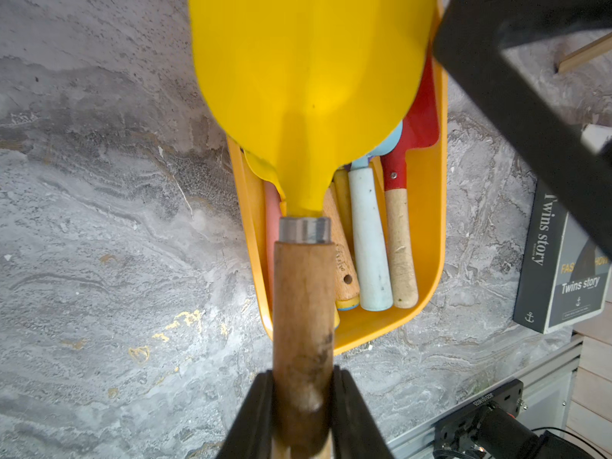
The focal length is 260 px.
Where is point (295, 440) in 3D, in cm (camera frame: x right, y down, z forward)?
(-0.3, 5.9, 7.6)

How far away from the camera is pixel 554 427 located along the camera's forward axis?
1.794 feet

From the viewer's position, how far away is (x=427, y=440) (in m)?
0.370

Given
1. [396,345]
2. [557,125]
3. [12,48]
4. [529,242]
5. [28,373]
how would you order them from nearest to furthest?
[557,125], [12,48], [28,373], [396,345], [529,242]

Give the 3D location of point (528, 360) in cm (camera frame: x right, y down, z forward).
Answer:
(38.9, 21.5, 45.3)

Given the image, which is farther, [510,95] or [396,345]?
[396,345]

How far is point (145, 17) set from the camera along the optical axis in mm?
164

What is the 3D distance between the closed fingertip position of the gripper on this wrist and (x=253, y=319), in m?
0.144

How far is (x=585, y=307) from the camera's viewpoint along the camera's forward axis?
40.9cm

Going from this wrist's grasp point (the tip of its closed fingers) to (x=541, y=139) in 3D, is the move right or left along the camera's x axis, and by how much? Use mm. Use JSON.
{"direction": "right", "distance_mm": 60}

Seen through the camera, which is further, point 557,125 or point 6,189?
point 6,189

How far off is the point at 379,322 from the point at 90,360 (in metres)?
0.219

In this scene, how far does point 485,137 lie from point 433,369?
28.6cm

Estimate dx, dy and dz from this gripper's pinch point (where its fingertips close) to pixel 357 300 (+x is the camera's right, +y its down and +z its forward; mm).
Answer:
(44, 3, 118)

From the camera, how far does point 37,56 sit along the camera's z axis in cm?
14.7

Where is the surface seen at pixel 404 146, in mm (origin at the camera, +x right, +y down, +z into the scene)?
(76, -60, 201)

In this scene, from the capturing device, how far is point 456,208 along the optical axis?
0.311 meters

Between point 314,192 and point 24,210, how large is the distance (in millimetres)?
192

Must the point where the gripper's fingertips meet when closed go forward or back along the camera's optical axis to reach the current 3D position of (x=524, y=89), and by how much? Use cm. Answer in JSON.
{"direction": "back", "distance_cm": 3.0}

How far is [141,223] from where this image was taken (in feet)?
0.596

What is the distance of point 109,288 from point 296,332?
173 mm

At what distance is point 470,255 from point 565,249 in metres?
0.143

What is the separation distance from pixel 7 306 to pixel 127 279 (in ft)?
0.218

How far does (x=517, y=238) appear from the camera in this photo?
1.233 ft

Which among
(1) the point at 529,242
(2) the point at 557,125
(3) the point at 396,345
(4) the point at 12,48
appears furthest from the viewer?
(1) the point at 529,242

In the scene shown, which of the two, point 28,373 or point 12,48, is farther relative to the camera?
point 28,373

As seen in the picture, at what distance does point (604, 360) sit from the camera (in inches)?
20.03
